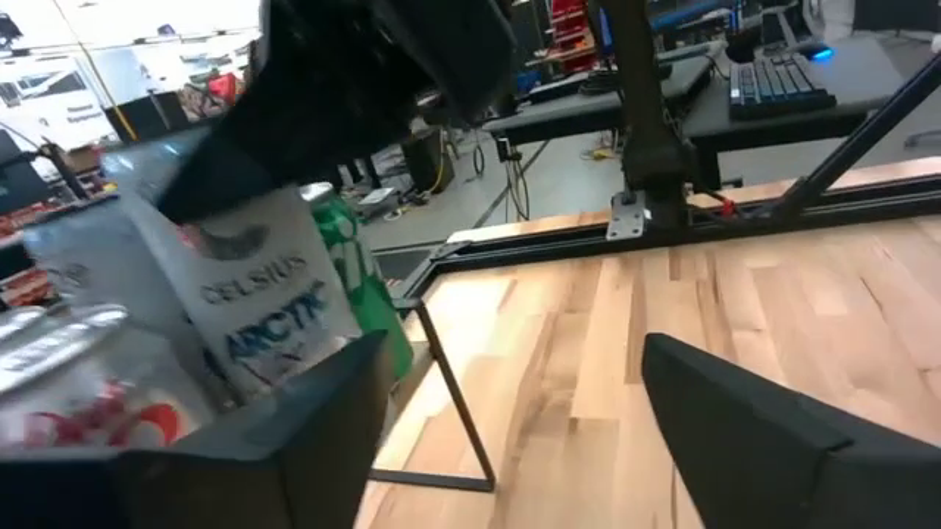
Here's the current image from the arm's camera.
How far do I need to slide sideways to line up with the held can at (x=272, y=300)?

Estimate: 8.5 centimetres to the left.

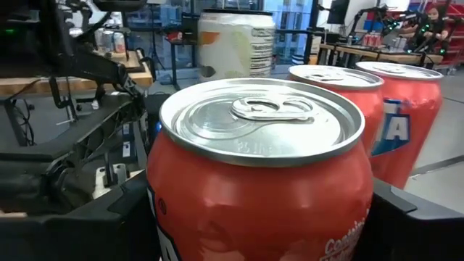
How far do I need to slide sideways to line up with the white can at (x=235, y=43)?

Estimate: 0.7 centimetres to the left.

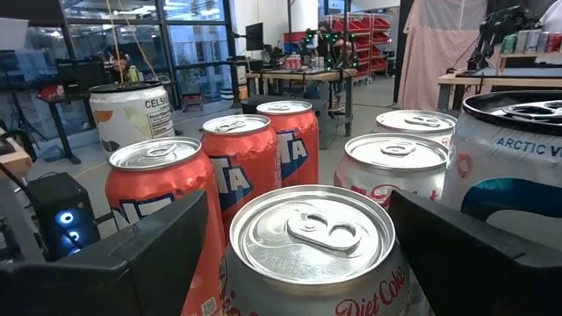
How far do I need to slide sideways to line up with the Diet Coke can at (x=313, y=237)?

Estimate: 0.1 centimetres to the right.

